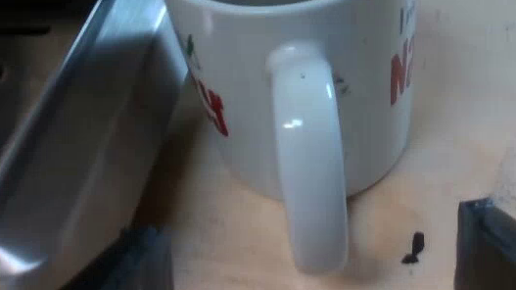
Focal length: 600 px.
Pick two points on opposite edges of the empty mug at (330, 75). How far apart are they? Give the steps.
Real size ≈ 7.4 cm
Endpoints: (191, 75), (410, 75)
Apparent size = 410 - 191 = 219 px
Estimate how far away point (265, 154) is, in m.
0.209
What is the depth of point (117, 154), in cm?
19.6
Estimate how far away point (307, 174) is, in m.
0.155
